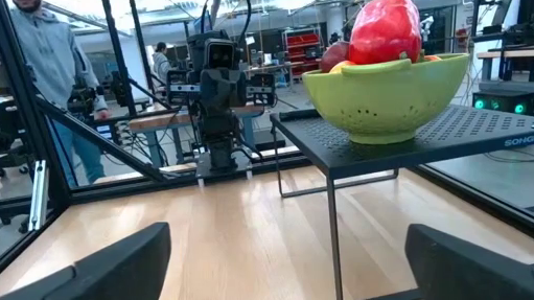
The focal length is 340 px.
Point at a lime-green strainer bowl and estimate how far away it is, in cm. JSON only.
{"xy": [380, 99], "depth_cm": 27.3}
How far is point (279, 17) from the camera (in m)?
4.200
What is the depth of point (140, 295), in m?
0.086
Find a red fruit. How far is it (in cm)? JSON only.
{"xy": [385, 31], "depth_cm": 26.9}
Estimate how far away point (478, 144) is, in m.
0.293
